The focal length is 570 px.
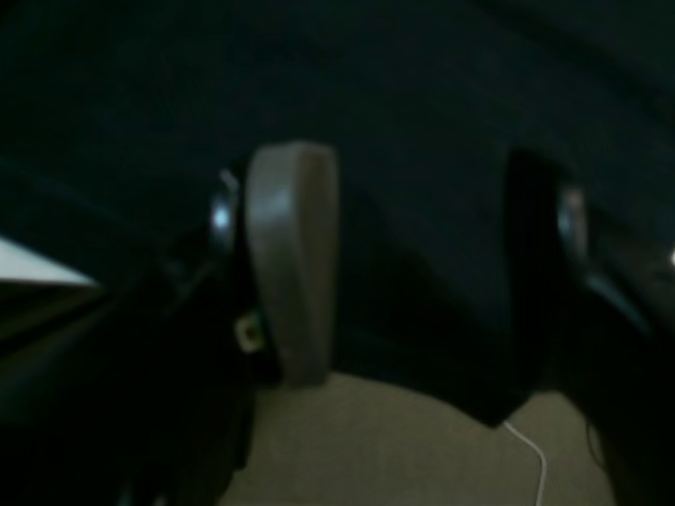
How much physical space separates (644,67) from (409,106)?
0.205ft

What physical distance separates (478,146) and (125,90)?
0.09m

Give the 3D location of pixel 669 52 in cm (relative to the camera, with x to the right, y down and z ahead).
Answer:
(8.7, -5.2, 13.6)

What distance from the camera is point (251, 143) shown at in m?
0.14

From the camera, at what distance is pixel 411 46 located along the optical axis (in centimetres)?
13.9

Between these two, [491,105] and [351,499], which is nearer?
[491,105]

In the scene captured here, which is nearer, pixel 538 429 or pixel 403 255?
pixel 403 255

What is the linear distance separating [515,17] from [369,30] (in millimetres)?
37

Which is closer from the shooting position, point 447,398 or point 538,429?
point 447,398

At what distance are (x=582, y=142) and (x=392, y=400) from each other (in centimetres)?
83.1

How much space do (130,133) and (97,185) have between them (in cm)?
1.5

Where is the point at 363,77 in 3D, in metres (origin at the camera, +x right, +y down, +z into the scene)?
(0.007, -0.044, 0.141)

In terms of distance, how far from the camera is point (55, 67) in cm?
14.1

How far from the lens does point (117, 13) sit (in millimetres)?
140

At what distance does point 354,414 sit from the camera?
0.93 metres

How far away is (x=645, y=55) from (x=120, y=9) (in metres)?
0.13

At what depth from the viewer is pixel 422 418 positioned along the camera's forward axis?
0.93m

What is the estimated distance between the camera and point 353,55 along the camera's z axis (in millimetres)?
140

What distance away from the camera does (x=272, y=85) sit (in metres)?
0.14

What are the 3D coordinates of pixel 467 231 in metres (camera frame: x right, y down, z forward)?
(0.034, -0.006, 0.145)

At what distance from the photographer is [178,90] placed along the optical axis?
14.2cm
